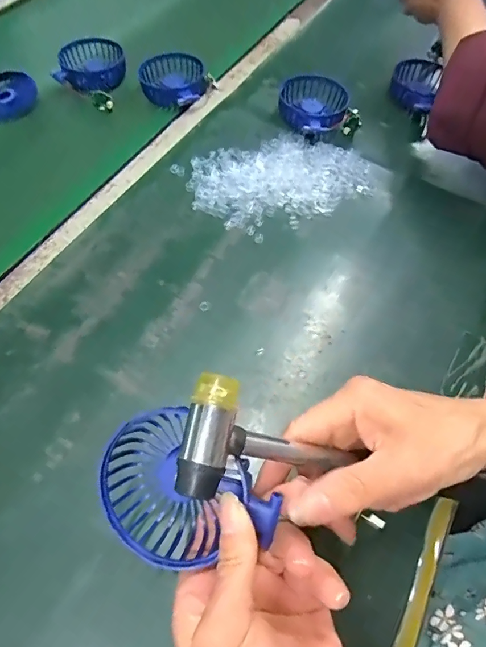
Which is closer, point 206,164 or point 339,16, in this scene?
point 206,164

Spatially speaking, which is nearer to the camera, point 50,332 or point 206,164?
point 50,332

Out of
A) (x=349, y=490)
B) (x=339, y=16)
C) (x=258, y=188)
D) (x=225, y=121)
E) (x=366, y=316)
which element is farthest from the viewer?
(x=339, y=16)

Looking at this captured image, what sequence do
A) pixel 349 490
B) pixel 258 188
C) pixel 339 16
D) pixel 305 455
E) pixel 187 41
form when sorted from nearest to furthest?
1. pixel 349 490
2. pixel 305 455
3. pixel 258 188
4. pixel 339 16
5. pixel 187 41

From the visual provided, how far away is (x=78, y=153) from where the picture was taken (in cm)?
57.4

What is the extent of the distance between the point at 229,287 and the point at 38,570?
0.271 metres

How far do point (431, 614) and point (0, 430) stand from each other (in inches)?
14.16

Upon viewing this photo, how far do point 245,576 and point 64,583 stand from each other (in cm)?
15.9

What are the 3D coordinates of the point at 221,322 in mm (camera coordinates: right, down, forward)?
(-20, -1, 394)

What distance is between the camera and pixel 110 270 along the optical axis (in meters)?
0.419

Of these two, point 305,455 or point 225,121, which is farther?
point 225,121

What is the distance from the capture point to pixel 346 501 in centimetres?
21.0

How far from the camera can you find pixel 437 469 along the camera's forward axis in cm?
21.2

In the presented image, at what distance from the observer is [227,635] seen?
18.6 centimetres

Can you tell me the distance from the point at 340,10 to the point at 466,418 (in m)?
0.891

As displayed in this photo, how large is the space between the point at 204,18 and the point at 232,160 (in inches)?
51.98

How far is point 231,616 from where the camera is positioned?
0.627 feet

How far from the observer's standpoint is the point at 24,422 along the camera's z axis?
0.336 meters

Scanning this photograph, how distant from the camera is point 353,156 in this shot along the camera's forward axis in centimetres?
51.4

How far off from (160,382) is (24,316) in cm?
14.2

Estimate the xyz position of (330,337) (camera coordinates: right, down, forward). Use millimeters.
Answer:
(81, 13, 389)

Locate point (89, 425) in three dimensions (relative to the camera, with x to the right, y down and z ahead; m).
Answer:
(-0.123, 0.082, 0.338)

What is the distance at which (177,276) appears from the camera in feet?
1.372
